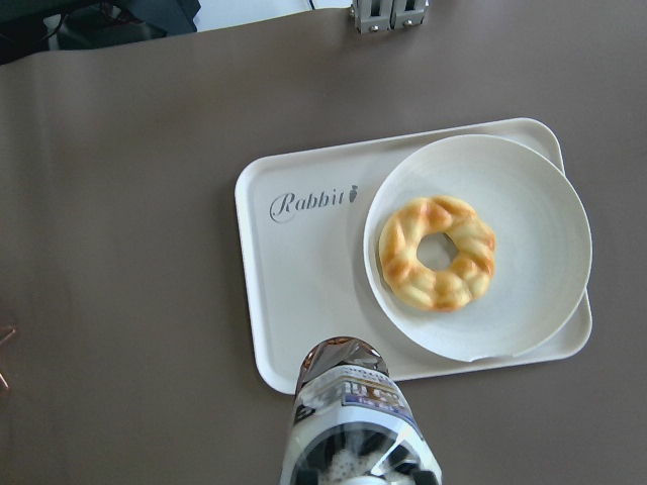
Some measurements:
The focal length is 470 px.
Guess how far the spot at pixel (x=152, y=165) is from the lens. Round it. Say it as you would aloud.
Forty-seven centimetres.

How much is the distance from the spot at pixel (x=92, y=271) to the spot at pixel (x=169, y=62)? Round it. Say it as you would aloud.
Twenty-three centimetres.

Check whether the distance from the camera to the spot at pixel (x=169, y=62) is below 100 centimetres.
Yes.

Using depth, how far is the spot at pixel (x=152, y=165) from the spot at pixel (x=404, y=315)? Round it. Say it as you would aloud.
Twenty-nine centimetres.

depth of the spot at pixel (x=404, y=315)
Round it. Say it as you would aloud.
Forty-three centimetres.

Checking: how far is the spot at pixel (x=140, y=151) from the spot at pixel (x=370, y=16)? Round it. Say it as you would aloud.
Twenty-six centimetres.

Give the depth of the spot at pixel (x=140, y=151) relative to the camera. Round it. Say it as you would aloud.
Forty-seven centimetres.

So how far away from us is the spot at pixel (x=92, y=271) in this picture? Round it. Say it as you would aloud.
Forty-seven centimetres.

